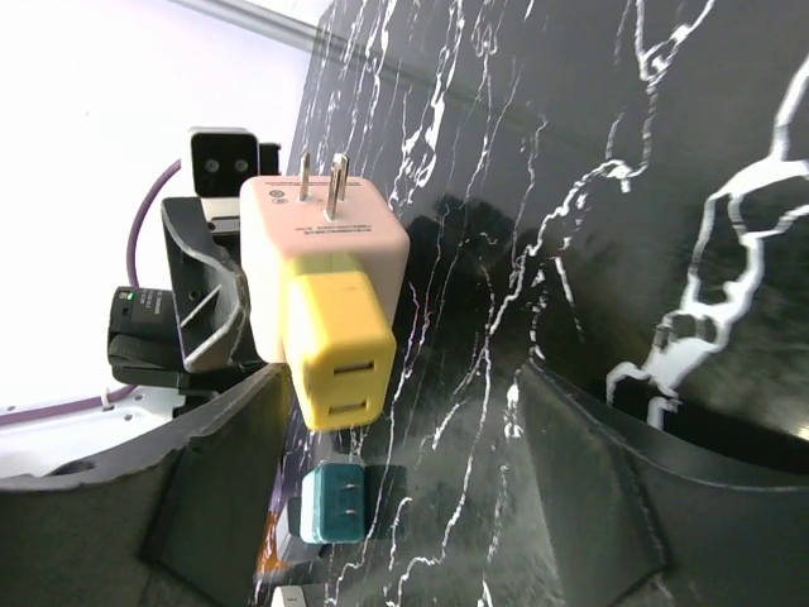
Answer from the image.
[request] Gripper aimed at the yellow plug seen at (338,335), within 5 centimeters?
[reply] yes
